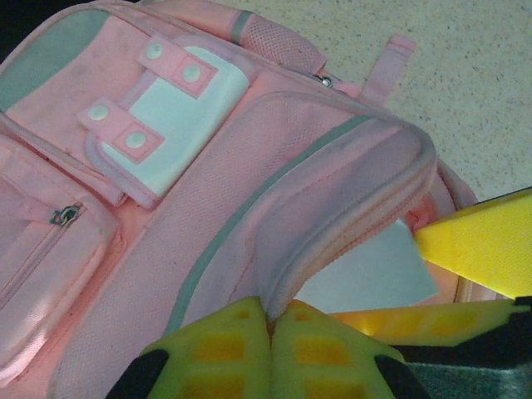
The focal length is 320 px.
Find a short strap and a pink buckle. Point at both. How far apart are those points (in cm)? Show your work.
Short strap: at (386, 72), depth ≈ 33.7 cm
Pink buckle: at (165, 58), depth ≈ 22.0 cm
Offset across the image ≈ 19.9 cm
Depth offset = 33.7 - 22.0 = 11.7 cm
Total distance = √(offset across the image² + depth offset²) = √(19.9² + 11.7²) = 23.1 cm
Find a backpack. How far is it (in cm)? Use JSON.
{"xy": [191, 166], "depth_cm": 20.0}
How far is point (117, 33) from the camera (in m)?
0.233
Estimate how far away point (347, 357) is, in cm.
6.2
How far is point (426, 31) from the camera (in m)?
0.352
